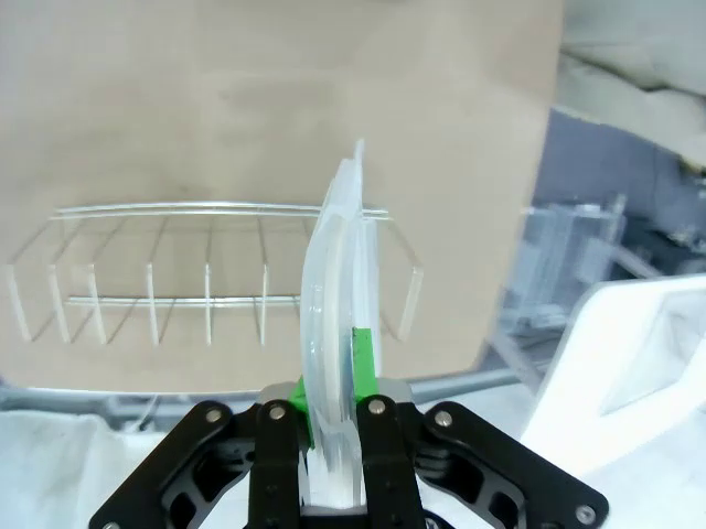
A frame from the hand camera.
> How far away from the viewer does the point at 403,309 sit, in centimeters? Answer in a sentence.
The range from the camera to the point at 403,309 is 41.8 centimeters.
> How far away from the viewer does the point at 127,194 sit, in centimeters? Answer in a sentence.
The range from the camera to the point at 127,194 is 29.4 centimeters.
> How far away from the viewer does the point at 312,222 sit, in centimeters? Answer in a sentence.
The range from the camera to the point at 312,222 is 34.6 centimeters.
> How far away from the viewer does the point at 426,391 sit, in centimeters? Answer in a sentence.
The range from the camera to the point at 426,391 is 180.2 centimeters.
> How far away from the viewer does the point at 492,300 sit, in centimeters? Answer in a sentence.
The range from the camera to the point at 492,300 is 44.5 centimeters.
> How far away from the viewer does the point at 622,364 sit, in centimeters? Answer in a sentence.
The range from the camera to the point at 622,364 is 61.8 centimeters.
